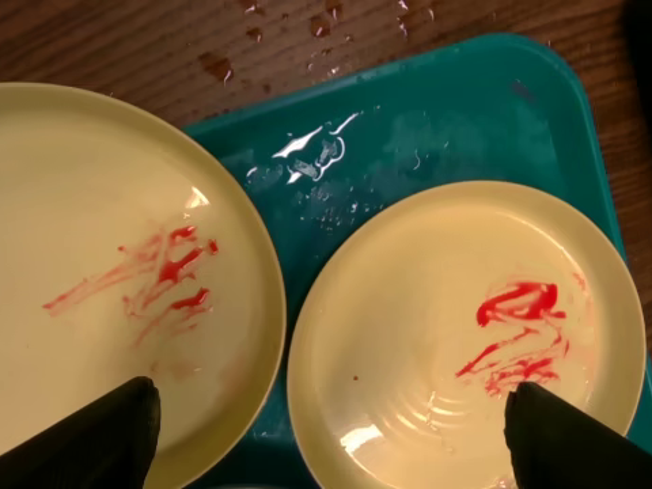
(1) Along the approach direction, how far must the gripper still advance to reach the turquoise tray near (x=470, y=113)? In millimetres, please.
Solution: 160
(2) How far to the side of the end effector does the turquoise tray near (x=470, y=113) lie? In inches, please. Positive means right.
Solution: 3
